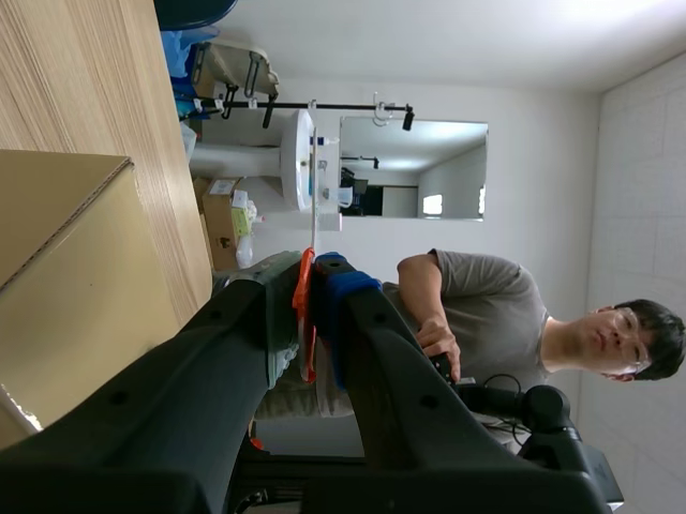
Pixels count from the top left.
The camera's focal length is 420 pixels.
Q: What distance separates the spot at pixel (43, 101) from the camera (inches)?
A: 10.3 in
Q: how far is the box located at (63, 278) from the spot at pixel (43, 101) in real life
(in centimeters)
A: 19.8 cm
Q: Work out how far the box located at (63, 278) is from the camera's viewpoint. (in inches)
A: 5.2 in
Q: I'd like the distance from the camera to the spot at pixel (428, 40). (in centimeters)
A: 181.4 cm
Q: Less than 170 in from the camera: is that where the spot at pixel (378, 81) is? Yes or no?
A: yes
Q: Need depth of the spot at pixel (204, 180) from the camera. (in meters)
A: 2.149 m
